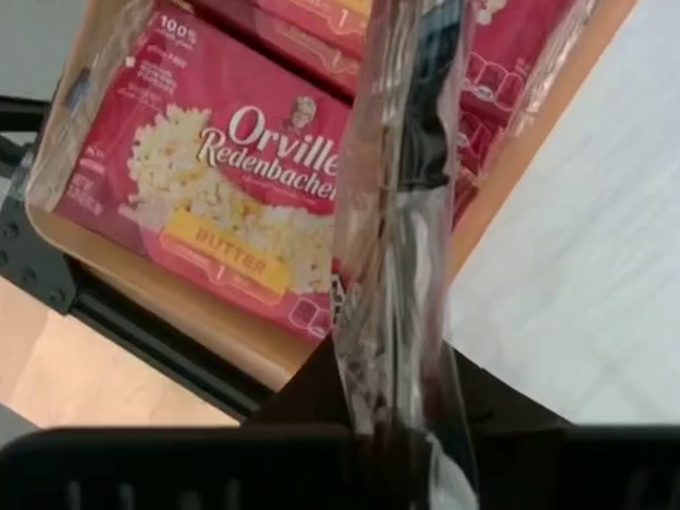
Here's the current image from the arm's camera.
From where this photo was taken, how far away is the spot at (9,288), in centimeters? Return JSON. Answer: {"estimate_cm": 30.4}
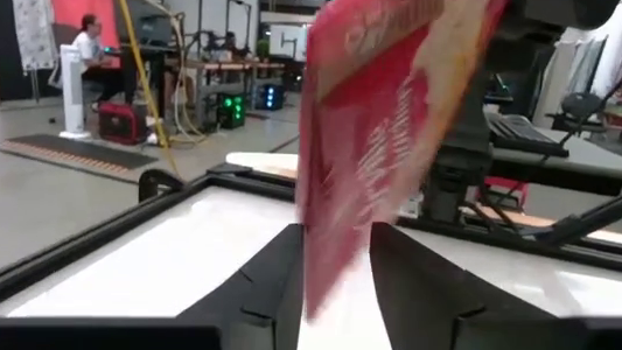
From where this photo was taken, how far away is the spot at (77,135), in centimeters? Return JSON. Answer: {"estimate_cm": 397.2}
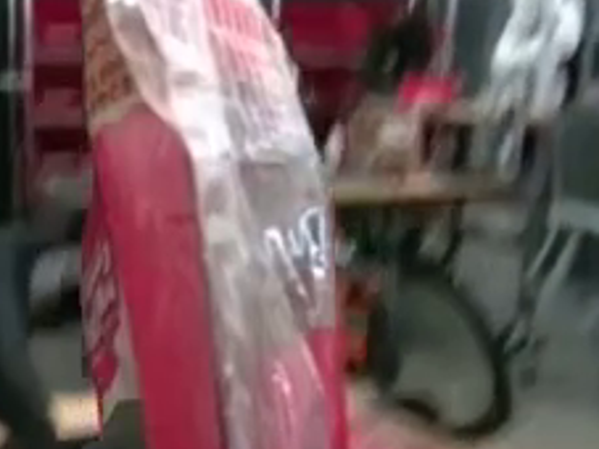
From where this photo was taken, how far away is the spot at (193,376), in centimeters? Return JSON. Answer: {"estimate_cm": 6.4}
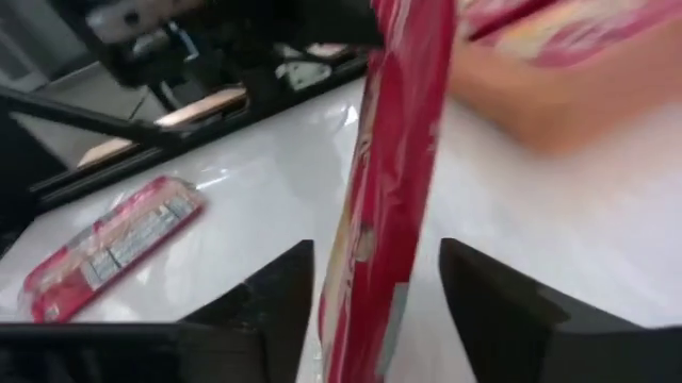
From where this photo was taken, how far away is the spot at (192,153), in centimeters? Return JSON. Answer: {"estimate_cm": 42.8}
